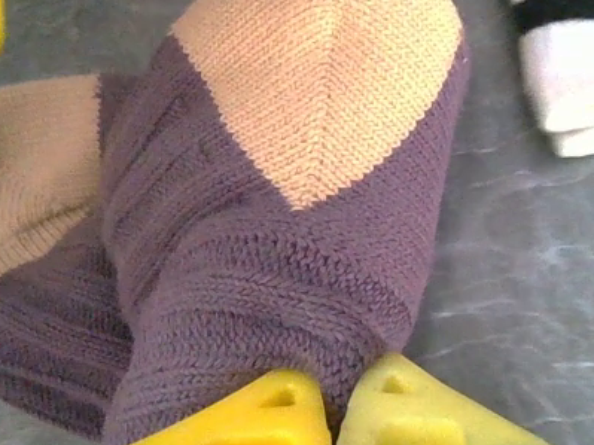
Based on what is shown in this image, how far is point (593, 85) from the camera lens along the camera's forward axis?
0.118 meters

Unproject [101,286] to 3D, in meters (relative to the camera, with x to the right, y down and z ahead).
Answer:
(-0.042, 0.014, 0.131)

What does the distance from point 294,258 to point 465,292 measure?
0.179 ft

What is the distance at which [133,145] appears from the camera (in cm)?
11.0

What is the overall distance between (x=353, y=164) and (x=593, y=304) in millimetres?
65

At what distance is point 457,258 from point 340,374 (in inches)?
2.17

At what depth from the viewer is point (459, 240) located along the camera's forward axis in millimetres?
131

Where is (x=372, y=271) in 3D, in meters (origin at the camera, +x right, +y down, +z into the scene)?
(0.012, 0.008, 0.091)

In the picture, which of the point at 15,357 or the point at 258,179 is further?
the point at 15,357

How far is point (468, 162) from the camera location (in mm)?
135

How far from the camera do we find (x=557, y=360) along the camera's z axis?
11.9 centimetres

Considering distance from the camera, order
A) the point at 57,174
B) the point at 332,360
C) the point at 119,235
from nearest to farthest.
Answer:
the point at 332,360 < the point at 119,235 < the point at 57,174

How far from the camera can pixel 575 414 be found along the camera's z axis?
0.115 meters

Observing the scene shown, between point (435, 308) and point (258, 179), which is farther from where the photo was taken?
point (435, 308)

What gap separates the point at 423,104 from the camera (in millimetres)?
98

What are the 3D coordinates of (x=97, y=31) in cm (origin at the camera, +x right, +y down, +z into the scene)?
(-6.0, -5.7, 17.6)

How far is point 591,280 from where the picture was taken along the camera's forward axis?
121 millimetres

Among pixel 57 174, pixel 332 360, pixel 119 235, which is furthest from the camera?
pixel 57 174

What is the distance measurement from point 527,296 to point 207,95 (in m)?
0.079

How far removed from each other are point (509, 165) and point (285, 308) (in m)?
0.073

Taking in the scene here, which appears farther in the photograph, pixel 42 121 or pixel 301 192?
pixel 42 121

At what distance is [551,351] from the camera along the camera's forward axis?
120 mm

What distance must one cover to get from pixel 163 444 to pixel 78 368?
65mm
